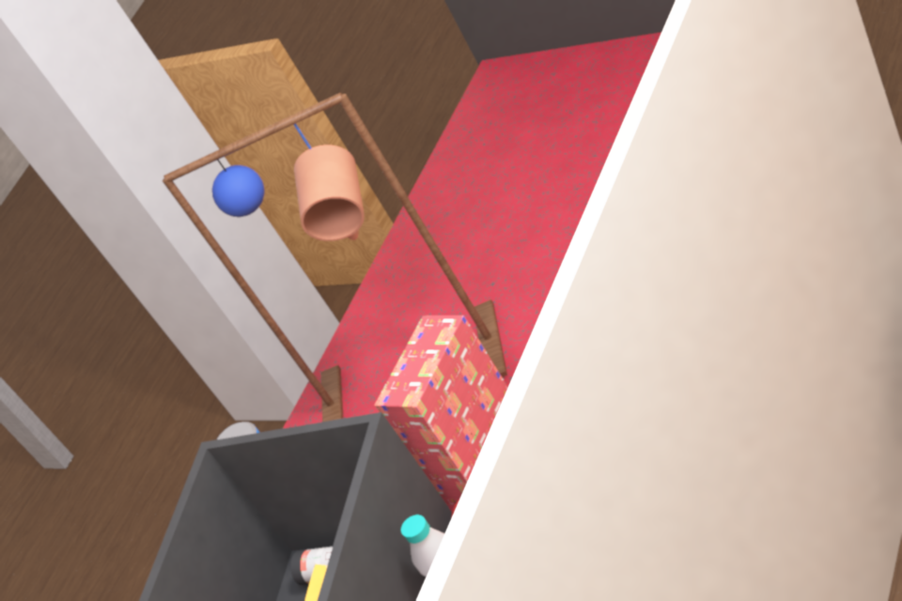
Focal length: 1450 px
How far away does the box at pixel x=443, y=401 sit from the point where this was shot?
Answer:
About 1.76 metres
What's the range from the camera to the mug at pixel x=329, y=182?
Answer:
About 1.79 metres
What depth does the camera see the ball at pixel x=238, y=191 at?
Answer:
About 1.83 metres
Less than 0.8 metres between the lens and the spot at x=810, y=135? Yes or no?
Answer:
No
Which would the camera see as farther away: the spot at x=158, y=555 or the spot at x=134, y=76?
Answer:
The spot at x=134, y=76
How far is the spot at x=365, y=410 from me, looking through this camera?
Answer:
About 2.07 metres
